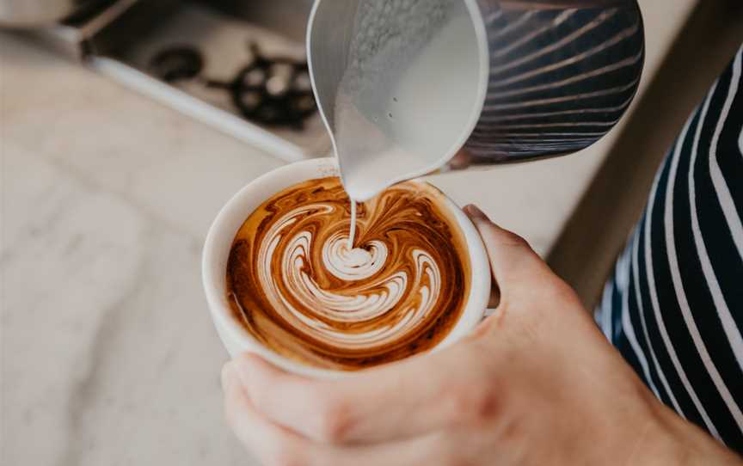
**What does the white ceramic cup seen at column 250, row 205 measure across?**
10.0 centimeters wide.

